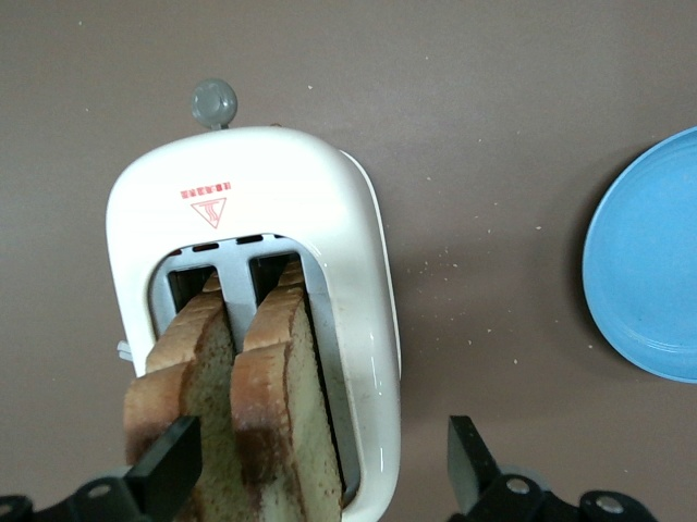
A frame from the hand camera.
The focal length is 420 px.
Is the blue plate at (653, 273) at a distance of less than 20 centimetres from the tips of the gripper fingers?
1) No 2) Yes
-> 1
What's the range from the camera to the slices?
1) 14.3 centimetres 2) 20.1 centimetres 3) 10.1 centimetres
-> 1
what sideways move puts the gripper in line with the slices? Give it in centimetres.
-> Left by 1.6 centimetres
